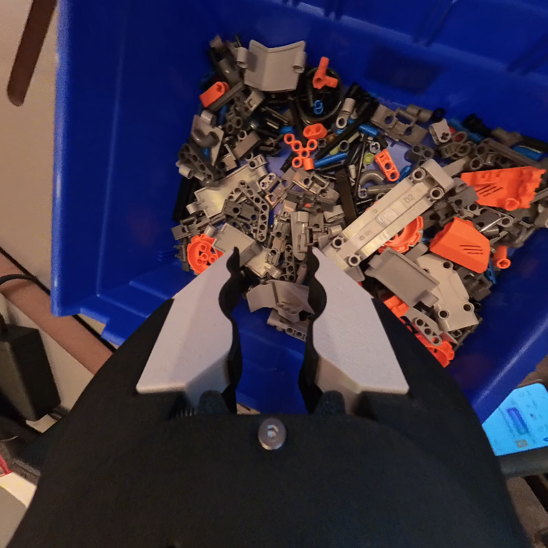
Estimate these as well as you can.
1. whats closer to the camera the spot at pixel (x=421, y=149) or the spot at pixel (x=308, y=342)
The spot at pixel (x=308, y=342)
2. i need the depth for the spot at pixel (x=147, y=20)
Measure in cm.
Around 12 cm
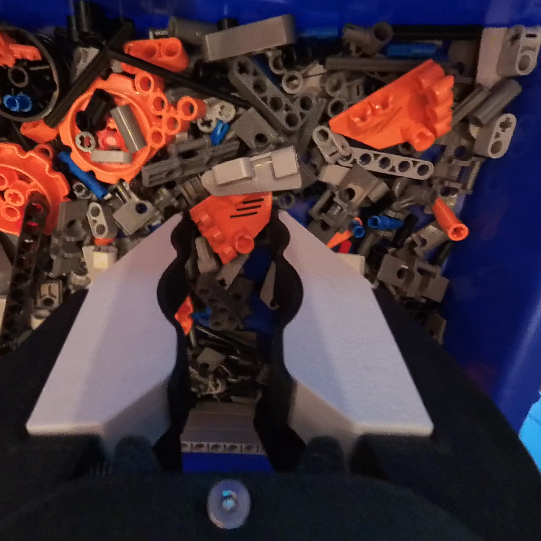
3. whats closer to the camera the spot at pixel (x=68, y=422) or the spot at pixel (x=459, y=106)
The spot at pixel (x=68, y=422)
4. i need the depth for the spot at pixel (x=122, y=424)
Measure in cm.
Around 6 cm
